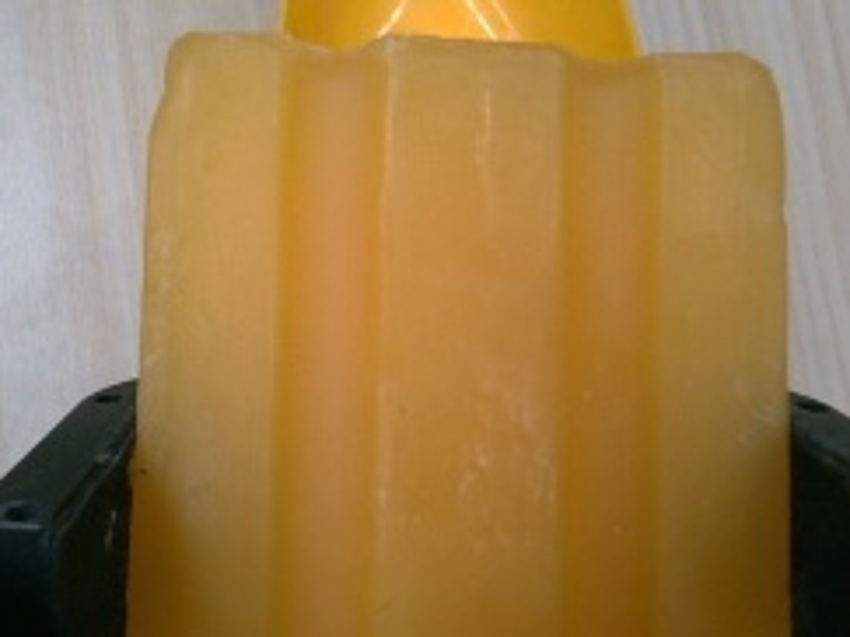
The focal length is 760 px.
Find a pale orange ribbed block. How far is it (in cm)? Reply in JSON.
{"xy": [459, 572], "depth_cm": 7.2}
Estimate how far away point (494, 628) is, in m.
0.072
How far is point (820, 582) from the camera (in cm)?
7.5
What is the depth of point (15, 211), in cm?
20.0
